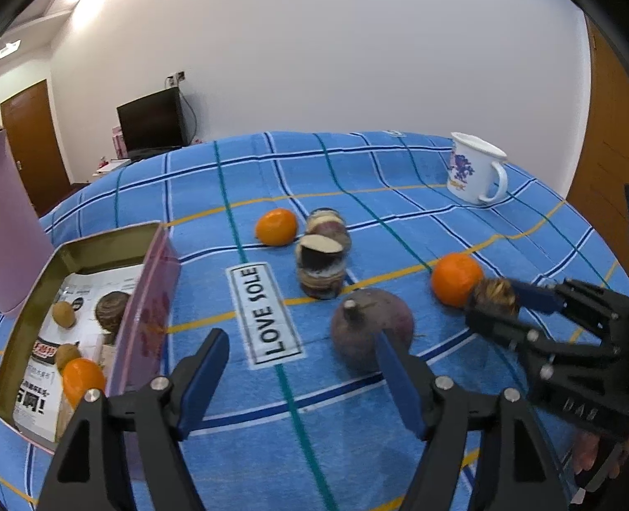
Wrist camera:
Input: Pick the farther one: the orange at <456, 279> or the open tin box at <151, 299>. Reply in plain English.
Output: Comparing the orange at <456, 279> with the open tin box at <151, 299>, the object at greater depth is the orange.
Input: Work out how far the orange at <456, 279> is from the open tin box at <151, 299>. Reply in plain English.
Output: The vector from the orange at <456, 279> to the open tin box at <151, 299> has a length of 22.5 cm.
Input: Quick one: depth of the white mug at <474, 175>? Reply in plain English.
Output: Looking through the camera, the white mug at <474, 175> is about 31.6 cm away.
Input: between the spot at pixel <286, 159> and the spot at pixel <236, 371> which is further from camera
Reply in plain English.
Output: Between the spot at pixel <286, 159> and the spot at pixel <236, 371>, the more distant from the lens is the spot at pixel <286, 159>.
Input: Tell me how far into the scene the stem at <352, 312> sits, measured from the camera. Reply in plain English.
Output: The z-distance from the camera to the stem at <352, 312> is 12.8 cm.
